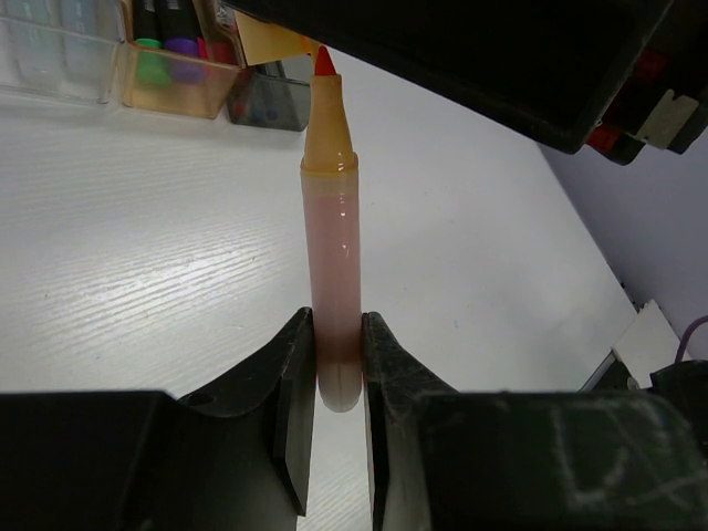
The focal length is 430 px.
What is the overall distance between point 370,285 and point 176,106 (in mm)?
215

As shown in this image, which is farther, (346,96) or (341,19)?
(346,96)

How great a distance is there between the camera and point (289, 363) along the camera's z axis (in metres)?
0.095

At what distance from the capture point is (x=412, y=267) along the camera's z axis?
0.424 m

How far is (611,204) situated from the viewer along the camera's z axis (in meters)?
0.682

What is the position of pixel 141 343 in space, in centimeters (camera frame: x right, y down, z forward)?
(-13.5, 4.5, 26.8)

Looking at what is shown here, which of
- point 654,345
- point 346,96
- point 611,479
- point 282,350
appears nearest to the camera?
point 611,479

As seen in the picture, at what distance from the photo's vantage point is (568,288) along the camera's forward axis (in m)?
0.567

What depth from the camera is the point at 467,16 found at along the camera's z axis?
73 mm

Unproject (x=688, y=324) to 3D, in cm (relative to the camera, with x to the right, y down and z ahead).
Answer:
(51.0, 8.1, 65.8)

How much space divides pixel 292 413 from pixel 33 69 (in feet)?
1.109

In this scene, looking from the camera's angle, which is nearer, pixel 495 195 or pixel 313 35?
pixel 313 35

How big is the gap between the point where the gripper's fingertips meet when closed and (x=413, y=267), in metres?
0.283

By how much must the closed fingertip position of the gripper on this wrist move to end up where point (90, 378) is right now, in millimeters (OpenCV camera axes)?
(-148, 45, 97)

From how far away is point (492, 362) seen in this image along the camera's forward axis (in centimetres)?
43.4

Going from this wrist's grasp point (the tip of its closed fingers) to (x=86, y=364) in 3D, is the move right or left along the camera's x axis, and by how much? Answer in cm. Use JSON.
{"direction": "left", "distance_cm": 15.1}

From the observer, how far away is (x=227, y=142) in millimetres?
364

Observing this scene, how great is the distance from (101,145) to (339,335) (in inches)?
10.89

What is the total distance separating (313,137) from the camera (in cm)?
9.8

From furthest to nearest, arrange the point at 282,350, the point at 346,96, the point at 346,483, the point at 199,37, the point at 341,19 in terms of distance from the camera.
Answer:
1. the point at 346,96
2. the point at 199,37
3. the point at 346,483
4. the point at 282,350
5. the point at 341,19

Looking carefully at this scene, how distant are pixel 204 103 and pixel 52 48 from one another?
10.2 cm

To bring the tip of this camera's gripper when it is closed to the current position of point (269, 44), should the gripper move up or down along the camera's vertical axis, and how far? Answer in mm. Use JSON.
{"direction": "up", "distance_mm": 65}

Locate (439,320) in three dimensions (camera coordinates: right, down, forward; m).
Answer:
(0.079, 0.047, 0.417)

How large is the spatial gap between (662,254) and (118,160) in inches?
28.62

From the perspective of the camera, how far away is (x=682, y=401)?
15.37 inches

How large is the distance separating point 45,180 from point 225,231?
0.117 meters

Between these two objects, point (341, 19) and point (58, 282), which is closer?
point (341, 19)
